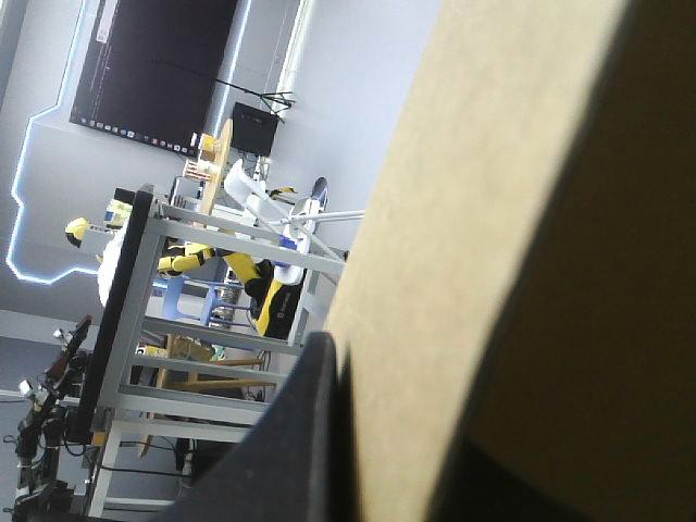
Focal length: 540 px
### Which object lies further away from the lens, the point at (275, 300) or the point at (186, 407)?
point at (275, 300)

### How far off is the point at (198, 411) from whoever took this picture in m?
1.48

### Need depth of the point at (189, 314) from the camera. (Unit: m)
4.12

### Work out how far the point at (219, 239) is from the camera's viewpoint. (Unit: m)
1.46

### Can you measure the point at (296, 76) to the point at (219, 239) in m?
3.38

### Is the point at (296, 76) more than 10 meters from where the picture was taken? (yes/no)
No.

### Q: distance between the point at (275, 300) and the point at (186, 407) in m?
1.29

### How far is the point at (127, 33) from where the picture was taken in m?
4.12

